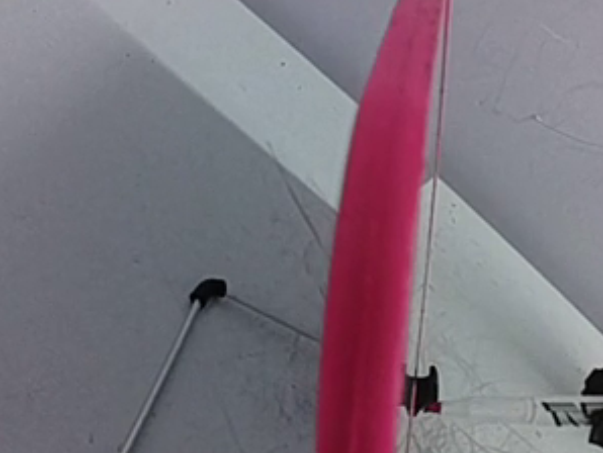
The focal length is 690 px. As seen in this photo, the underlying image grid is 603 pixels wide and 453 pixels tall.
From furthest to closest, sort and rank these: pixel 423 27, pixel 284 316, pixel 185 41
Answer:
pixel 185 41
pixel 284 316
pixel 423 27

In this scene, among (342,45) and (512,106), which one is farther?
(342,45)

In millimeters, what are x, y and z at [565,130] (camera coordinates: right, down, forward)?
(267, -99, 660)

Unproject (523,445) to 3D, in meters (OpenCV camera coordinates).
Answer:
(0.166, 0.167, 0.485)

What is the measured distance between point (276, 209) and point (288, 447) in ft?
0.650

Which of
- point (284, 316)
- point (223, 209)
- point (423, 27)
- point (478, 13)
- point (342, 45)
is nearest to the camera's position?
point (423, 27)

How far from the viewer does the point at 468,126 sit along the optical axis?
0.703 m

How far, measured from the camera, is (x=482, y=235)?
0.680 m

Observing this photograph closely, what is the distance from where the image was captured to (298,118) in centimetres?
62.3

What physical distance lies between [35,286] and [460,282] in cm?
37.4

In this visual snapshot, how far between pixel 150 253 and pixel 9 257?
0.298ft

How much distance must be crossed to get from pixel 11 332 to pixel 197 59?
1.121 ft

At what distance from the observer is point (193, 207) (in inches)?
18.26

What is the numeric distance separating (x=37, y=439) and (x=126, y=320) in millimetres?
93

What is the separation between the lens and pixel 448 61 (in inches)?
27.10

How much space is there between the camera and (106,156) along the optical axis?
1.473 ft

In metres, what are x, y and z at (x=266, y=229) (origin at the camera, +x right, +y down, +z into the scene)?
(-0.025, 0.002, 0.494)

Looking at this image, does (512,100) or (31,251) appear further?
(512,100)

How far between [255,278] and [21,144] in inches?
6.91

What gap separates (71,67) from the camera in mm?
490

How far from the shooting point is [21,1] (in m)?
0.509

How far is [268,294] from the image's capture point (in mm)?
447

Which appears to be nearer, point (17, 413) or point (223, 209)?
point (17, 413)
